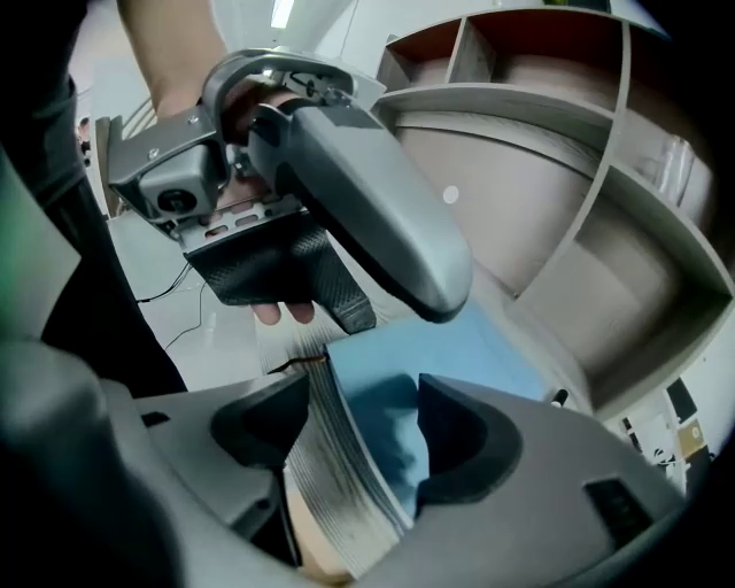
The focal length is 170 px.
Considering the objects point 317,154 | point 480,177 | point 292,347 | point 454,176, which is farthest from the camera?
point 454,176

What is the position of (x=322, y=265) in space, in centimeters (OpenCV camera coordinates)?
(-3.1, -1.7, 12.1)

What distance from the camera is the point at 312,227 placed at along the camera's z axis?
4.78 inches

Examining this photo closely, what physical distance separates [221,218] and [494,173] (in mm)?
494

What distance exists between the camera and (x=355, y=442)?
91 mm

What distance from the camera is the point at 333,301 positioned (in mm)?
121

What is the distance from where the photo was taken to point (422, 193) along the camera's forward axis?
52 millimetres

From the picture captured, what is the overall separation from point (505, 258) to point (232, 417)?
0.466m

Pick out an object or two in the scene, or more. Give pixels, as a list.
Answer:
- blue notebook (488, 351)

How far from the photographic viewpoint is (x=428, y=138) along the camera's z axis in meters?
0.406

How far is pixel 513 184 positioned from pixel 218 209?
0.487 metres

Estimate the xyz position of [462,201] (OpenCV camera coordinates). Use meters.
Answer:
(0.253, -0.231, 0.388)

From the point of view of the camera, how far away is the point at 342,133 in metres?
0.045

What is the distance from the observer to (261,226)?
109 millimetres

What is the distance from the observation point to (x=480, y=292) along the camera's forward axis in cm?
27.1

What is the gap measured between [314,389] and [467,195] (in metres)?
0.502

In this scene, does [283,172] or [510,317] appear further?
[510,317]

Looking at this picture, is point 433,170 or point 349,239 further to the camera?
point 433,170
